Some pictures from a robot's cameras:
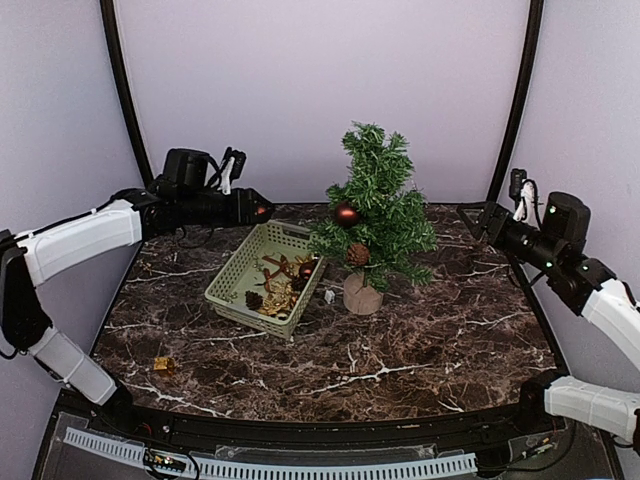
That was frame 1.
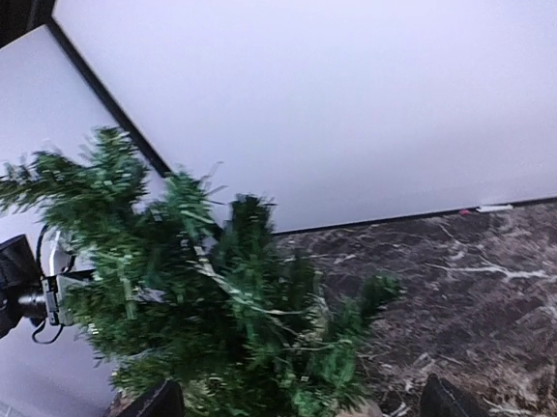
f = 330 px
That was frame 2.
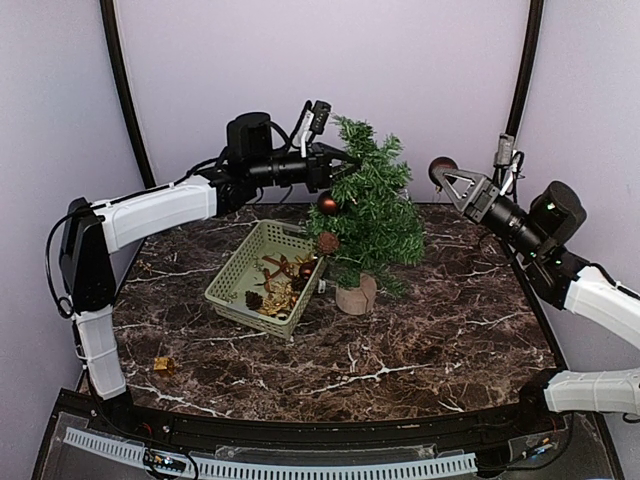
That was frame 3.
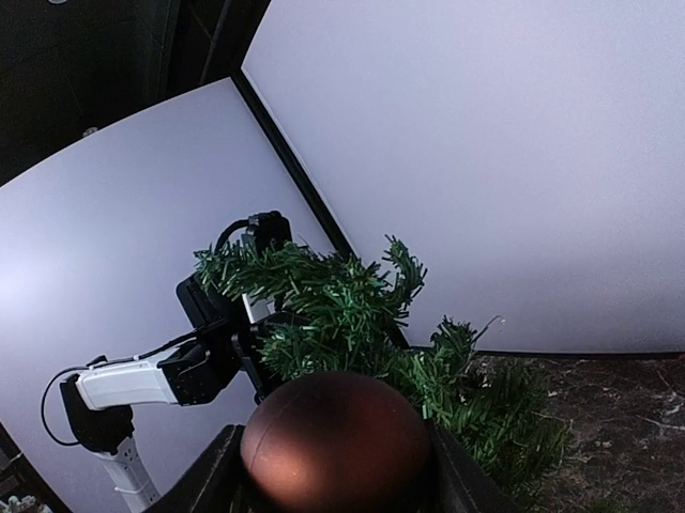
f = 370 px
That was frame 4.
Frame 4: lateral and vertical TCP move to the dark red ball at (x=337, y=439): 0.1 cm to the right / 2.1 cm up
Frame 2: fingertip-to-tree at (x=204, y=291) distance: 13.4 cm
